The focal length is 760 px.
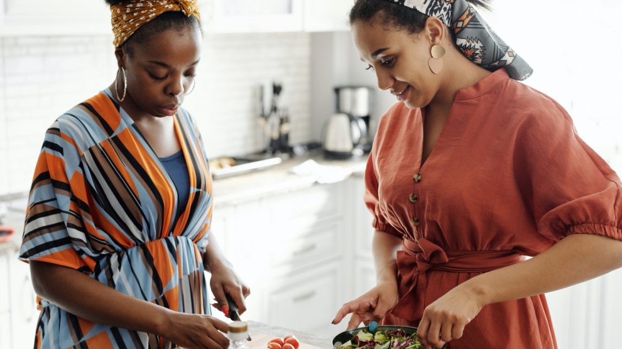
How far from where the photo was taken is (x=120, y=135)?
162cm

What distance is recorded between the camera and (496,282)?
4.68 feet

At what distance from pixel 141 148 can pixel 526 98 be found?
82cm

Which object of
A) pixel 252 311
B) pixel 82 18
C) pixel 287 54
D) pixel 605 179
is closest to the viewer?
pixel 605 179

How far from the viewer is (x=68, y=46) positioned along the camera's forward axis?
333 centimetres

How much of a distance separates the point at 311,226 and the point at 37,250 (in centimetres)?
248

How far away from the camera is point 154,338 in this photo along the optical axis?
5.38ft

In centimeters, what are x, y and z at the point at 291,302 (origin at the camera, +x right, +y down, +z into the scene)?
(-10, 66, 388)

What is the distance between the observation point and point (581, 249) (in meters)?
1.42

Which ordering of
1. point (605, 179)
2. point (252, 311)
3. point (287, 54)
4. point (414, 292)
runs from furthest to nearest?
point (287, 54)
point (252, 311)
point (414, 292)
point (605, 179)

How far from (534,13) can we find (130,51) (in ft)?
9.31

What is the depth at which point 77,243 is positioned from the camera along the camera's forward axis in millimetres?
1509

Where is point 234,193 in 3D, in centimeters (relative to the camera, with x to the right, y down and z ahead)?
(-34, 9, 340)

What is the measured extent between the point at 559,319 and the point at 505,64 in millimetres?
2298

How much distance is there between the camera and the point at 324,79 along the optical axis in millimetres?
4566

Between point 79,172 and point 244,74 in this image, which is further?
point 244,74

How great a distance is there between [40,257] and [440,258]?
2.69ft

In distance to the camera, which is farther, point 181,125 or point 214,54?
point 214,54

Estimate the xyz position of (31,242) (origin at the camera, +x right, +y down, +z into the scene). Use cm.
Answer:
(-55, 13, 149)

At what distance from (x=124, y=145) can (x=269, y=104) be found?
2768 millimetres

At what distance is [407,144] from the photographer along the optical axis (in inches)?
67.4

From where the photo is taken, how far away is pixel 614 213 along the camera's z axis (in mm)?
1406

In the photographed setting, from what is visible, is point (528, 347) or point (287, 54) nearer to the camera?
point (528, 347)
